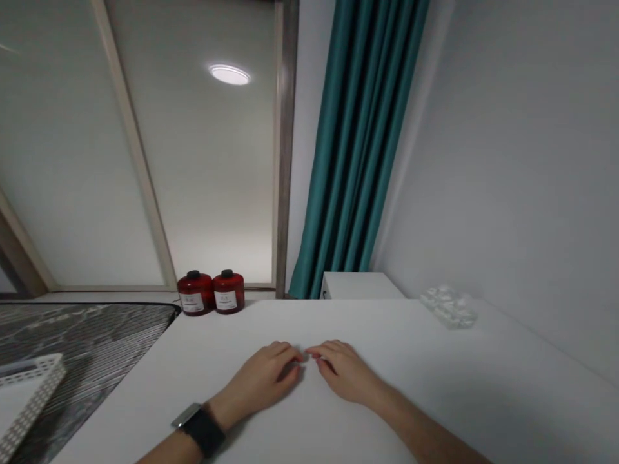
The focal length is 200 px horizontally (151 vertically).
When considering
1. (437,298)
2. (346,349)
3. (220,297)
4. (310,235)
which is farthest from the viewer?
(310,235)

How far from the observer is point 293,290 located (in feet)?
5.001

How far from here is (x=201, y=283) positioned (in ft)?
1.697

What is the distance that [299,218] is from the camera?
1.478m

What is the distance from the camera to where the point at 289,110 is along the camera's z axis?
1036 mm

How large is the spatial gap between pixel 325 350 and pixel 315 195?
37.51 inches

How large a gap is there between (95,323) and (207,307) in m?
0.557

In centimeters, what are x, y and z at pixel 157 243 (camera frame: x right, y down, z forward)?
(-112.0, 11.8, 155.6)

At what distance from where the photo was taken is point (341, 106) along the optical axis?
0.915 m

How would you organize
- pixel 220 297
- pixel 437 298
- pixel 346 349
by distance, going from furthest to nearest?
1. pixel 437 298
2. pixel 220 297
3. pixel 346 349

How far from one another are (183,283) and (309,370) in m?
0.380

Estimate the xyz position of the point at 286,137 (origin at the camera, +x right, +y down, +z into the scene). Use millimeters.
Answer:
(-120, -665, 1090)

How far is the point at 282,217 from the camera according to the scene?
4.341 feet

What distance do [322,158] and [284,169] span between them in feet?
0.836

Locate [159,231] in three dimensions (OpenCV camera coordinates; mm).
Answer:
(-1076, 1, 1517)

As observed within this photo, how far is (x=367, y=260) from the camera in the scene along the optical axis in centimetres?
135.9

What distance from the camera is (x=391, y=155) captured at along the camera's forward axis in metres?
1.028

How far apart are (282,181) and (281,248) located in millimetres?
599

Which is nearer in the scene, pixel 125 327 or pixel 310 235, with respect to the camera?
pixel 125 327

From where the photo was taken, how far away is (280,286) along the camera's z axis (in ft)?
5.365

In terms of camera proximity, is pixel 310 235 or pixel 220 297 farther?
pixel 310 235

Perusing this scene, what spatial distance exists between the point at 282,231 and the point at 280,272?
439 millimetres
